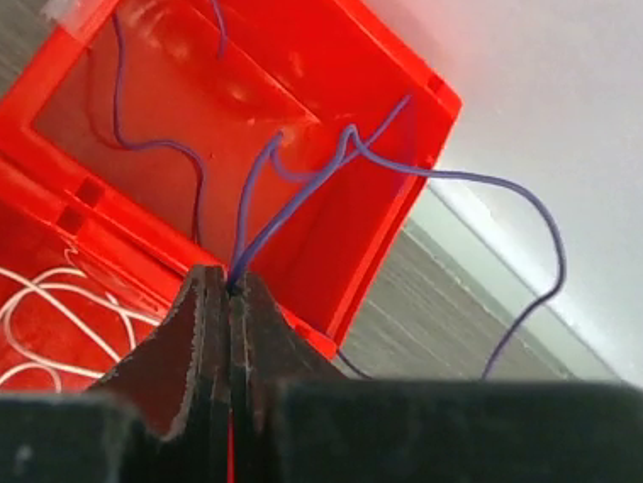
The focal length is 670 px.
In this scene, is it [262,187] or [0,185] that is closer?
[0,185]

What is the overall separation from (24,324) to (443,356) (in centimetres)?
23.2

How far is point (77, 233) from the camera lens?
0.619 feet

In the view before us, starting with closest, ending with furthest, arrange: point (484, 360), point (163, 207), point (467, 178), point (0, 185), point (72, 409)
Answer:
1. point (72, 409)
2. point (0, 185)
3. point (163, 207)
4. point (467, 178)
5. point (484, 360)

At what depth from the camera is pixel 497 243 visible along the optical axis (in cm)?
40.6

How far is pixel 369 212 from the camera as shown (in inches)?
12.13

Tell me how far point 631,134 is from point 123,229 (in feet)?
0.639

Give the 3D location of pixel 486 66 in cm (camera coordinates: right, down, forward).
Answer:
(6.5, -7.0, 27.2)

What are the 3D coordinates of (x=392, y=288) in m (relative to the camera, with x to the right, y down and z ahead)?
(0.037, 0.025, 0.364)

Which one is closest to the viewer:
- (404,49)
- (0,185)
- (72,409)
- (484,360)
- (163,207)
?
(72,409)

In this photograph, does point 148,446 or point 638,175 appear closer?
point 148,446

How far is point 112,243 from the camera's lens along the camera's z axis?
19.5 centimetres

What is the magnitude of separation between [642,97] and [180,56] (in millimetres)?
180

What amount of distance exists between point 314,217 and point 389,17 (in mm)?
102

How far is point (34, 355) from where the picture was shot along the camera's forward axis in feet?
0.799

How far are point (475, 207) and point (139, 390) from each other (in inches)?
12.74

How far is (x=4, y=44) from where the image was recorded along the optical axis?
9.54 inches

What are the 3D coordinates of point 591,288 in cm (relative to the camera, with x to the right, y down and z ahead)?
(15.2, 2.7, 40.1)

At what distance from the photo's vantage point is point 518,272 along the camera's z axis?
0.424 meters

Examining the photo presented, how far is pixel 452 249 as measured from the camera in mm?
394

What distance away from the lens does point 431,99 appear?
27.0 cm

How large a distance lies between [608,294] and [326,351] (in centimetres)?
21.1

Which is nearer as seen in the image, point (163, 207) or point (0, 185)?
point (0, 185)
